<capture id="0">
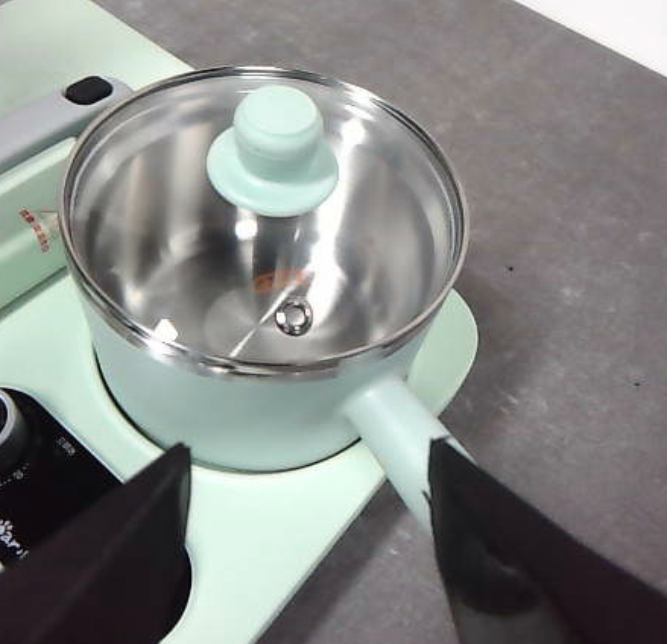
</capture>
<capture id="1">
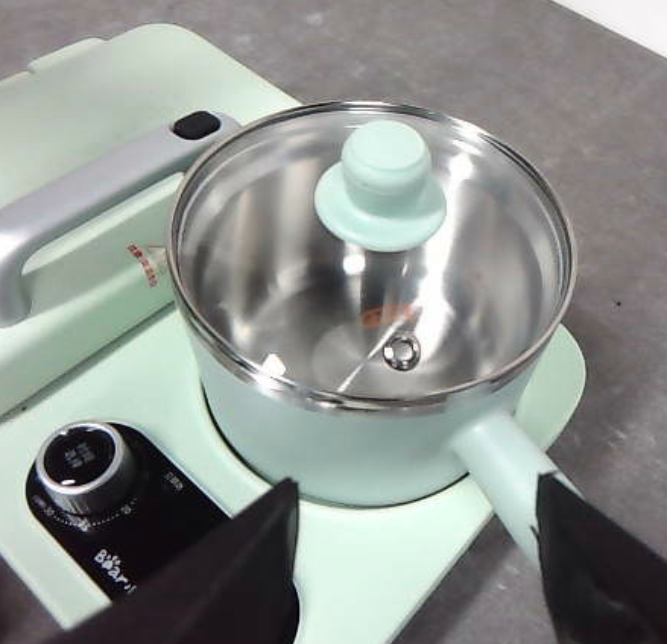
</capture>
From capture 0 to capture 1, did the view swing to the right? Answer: No.
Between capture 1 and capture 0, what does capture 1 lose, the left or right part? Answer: Right.
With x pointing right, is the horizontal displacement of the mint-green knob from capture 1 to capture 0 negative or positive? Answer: Negative.
